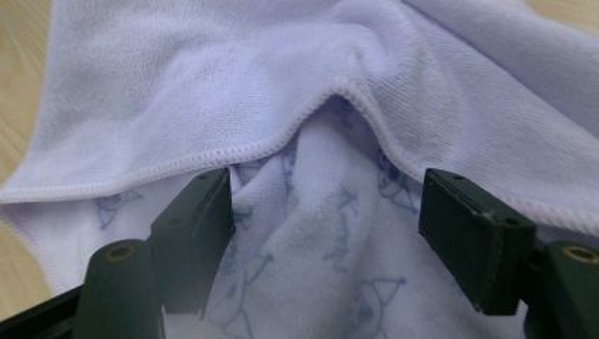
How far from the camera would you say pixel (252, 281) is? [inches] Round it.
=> approx. 4 in
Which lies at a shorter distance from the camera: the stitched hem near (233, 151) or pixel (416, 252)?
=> pixel (416, 252)
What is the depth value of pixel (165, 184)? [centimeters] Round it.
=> approx. 14 cm
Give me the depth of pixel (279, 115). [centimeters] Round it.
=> approx. 13 cm
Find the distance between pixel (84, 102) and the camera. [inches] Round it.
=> approx. 6 in
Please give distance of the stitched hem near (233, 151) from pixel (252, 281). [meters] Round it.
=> approx. 0.05 m
